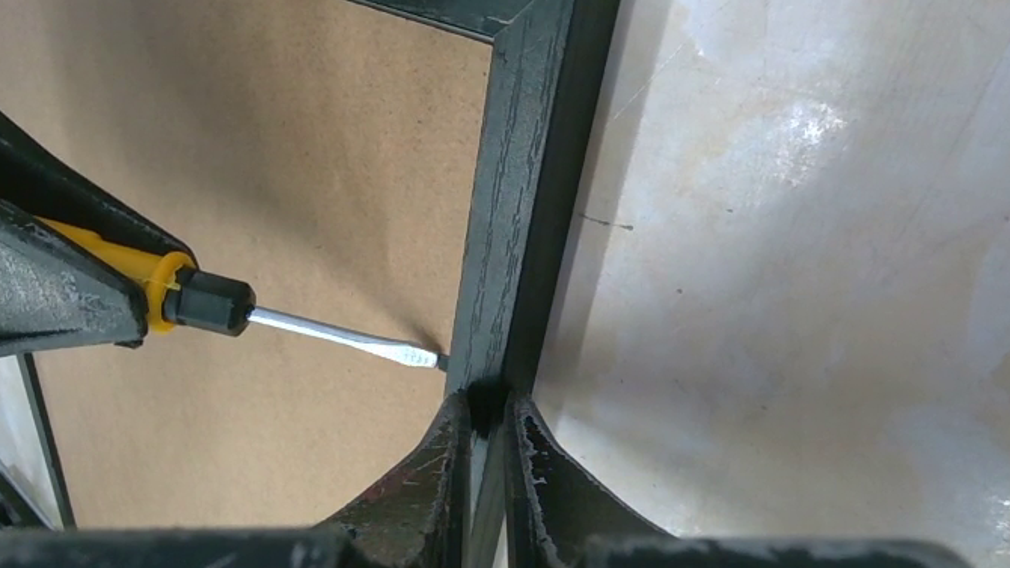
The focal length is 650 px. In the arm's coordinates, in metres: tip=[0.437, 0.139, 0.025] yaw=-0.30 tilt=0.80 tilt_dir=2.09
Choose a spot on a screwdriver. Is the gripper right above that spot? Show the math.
Screwdriver: pixel (198, 299)
Spot straight below the gripper: (519, 385)
Error right in the picture ≈ -0.055 m
Error up in the picture ≈ 0.023 m
Picture right, in the arm's axes = (cos(yaw), sin(yaw)) = (cos(-0.30), sin(-0.30)) = (0.955, -0.296)
Picture up, in the arm's axes = (-sin(yaw), cos(yaw)) = (0.296, 0.955)
Move = error right · picture right + error up · picture up = -0.055 · (0.955, -0.296) + 0.023 · (0.296, 0.955) = (-0.046, 0.038) m
New position = tip + move = (0.437, 0.139) + (-0.046, 0.038) = (0.391, 0.177) m
Length of the move = √((-0.046)² + 0.038²) = 0.060 m
Lined up (within 0.02 m)? 0.060 ≥ 0.02, so no
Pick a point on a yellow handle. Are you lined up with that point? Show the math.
Yellow handle: pixel (149, 268)
Spot straight below the gripper: (519, 385)
Error right in the picture ≈ -0.065 m
Error up in the picture ≈ 0.029 m
Picture right, in the arm's axes = (cos(yaw), sin(yaw)) = (cos(-0.30), sin(-0.30)) = (0.955, -0.296)
Picture up, in the arm's axes = (-sin(yaw), cos(yaw)) = (0.296, 0.955)
Move = error right · picture right + error up · picture up = -0.065 · (0.955, -0.296) + 0.029 · (0.296, 0.955) = (-0.053, 0.047) m
New position = tip + move = (0.437, 0.139) + (-0.053, 0.047) = (0.384, 0.186) m
Length of the move = √((-0.053)² + 0.047²) = 0.071 m
Lined up (within 0.02 m)? 0.071 ≥ 0.02, so no
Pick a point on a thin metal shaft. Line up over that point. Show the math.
Thin metal shaft: pixel (397, 351)
Spot straight below the gripper: (519, 385)
Error right in the picture ≈ -0.027 m
Error up in the picture ≈ 0.006 m
Picture right, in the arm's axes = (cos(yaw), sin(yaw)) = (cos(-0.30), sin(-0.30)) = (0.955, -0.296)
Picture up, in the arm's axes = (-sin(yaw), cos(yaw)) = (0.296, 0.955)
Move = error right · picture right + error up · picture up = -0.027 · (0.955, -0.296) + 0.006 · (0.296, 0.955) = (-0.024, 0.014) m
New position = tip + move = (0.437, 0.139) + (-0.024, 0.014) = (0.413, 0.153) m
Length of the move = √((-0.024)² + 0.014²) = 0.028 m
Lined up before moving (within 0.02 m)? 0.028 ≥ 0.02, so no
